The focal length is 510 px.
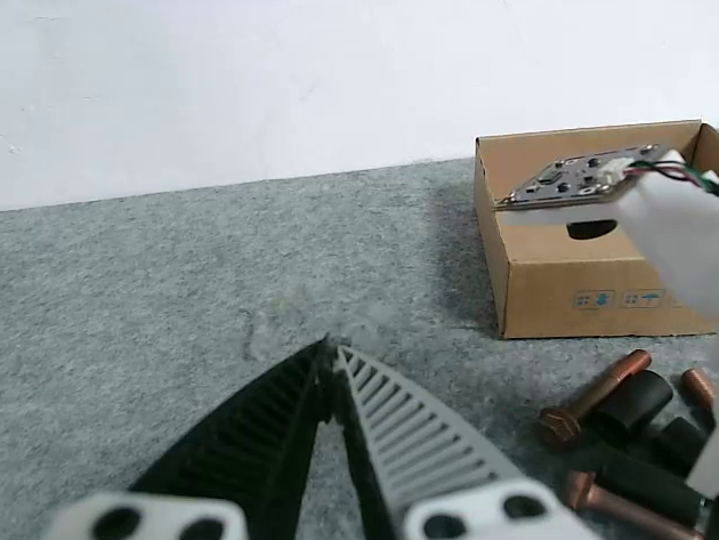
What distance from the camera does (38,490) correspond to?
241 mm

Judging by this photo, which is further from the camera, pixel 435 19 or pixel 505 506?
pixel 435 19

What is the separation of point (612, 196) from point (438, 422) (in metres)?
0.077

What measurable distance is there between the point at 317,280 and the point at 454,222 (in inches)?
4.39

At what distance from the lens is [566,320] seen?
0.263m

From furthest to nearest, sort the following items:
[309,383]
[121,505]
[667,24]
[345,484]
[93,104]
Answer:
[93,104] → [667,24] → [345,484] → [309,383] → [121,505]

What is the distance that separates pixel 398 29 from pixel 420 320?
23.7 centimetres

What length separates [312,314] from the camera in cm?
31.5

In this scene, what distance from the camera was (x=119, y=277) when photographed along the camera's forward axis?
37.4 centimetres

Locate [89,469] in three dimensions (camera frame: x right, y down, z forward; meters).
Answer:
(-0.129, 0.095, 0.247)

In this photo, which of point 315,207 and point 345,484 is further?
point 315,207

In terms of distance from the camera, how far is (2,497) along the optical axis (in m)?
0.241

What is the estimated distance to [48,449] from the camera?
25.9 cm

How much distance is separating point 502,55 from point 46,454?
405 millimetres

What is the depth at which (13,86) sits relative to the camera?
426mm

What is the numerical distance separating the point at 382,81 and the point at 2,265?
1.103 feet

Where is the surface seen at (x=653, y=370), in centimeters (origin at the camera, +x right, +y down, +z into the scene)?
(14.2, 4.9, 24.9)

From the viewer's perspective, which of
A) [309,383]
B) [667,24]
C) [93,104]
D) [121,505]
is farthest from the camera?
[93,104]

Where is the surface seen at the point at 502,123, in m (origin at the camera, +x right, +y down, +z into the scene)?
(0.123, -0.125, 0.440)

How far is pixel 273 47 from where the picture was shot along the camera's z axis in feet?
1.336

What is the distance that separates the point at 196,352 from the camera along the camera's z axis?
0.989ft

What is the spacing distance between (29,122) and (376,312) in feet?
1.172

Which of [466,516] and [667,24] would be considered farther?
[667,24]
